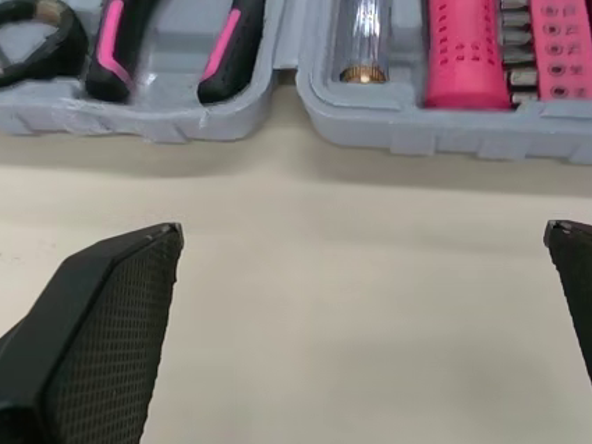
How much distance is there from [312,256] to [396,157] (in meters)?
0.040

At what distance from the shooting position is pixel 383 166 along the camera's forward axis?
0.545 ft

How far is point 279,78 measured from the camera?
18.0cm

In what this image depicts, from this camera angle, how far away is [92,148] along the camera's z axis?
0.184 metres

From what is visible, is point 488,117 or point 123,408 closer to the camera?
point 123,408

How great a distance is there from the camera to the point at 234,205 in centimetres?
16.9

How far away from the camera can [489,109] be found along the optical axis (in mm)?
153

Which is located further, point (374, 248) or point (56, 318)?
point (374, 248)

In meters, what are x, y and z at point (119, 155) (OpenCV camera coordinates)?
(-0.058, -0.022, 0.181)

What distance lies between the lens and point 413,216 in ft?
0.524

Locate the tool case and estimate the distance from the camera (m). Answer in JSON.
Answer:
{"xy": [506, 134], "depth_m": 0.146}

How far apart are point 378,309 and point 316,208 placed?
1.41 inches

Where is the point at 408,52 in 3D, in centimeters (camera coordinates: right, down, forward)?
(3.7, -5.6, 17.5)

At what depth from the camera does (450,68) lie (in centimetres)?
15.6

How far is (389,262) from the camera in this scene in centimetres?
15.5

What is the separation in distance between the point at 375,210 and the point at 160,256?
0.083 meters

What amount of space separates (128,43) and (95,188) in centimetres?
4.9

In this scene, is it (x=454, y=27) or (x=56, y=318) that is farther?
(x=454, y=27)
